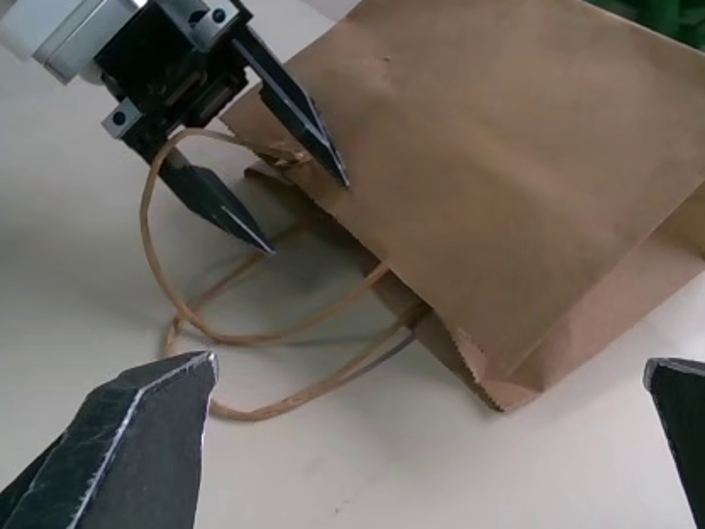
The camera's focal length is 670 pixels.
Give me the direct distance from point (666,9) to point (173,389). Report lengths in centimeters. Roughly is fine. Answer: 45
From this vantage point, how far off is point (173,389), in centimeters? Roughly is fine. Answer: 9
Given point (346,128) and point (666,9), return the one farther from the camera. Answer: point (666,9)
Depth reading at point (492,397), in centimeters? Roughly is fine. Answer: 26
Tell me the distance from the camera to point (170,109). Report lengths in centimeters. Roughly is fine. Answer: 29
